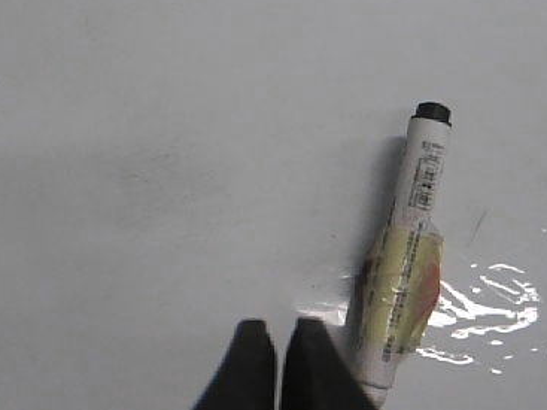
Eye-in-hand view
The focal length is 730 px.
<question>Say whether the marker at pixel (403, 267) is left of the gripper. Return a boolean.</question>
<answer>False</answer>
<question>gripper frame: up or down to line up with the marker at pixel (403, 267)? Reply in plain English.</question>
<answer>To aim directly at the marker at pixel (403, 267), the end effector must shift, in its own frame, down.</answer>
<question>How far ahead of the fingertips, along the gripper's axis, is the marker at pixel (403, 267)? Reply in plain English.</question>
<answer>The remaining forward travel before the fingers are even with the marker at pixel (403, 267) is 135 millimeters.</answer>
